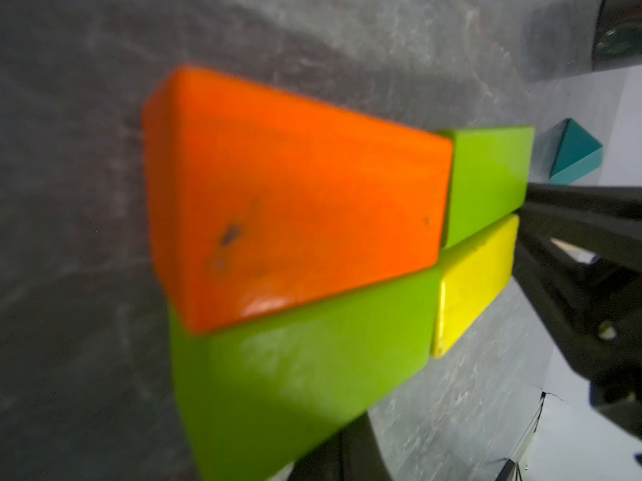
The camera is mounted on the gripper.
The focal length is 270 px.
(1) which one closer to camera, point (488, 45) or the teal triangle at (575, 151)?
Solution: Point (488, 45).
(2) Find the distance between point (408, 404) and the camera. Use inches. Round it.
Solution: 6 inches.
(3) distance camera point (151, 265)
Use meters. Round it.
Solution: 0.06 meters.
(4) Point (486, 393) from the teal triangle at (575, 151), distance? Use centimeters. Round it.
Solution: 21 centimeters.
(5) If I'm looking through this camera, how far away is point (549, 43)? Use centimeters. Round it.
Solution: 17 centimeters.
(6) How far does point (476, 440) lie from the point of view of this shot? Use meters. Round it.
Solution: 0.25 meters.
